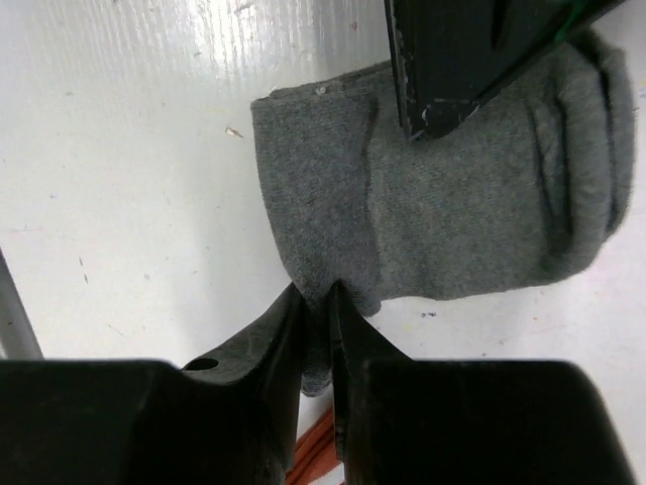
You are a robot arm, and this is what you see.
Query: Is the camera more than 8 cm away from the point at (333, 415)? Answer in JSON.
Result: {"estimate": true}
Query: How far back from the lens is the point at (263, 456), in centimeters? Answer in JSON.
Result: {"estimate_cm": 7.1}
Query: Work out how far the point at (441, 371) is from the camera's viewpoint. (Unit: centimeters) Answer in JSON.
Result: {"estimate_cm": 3.4}
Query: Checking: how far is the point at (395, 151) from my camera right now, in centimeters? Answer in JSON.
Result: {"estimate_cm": 14.1}
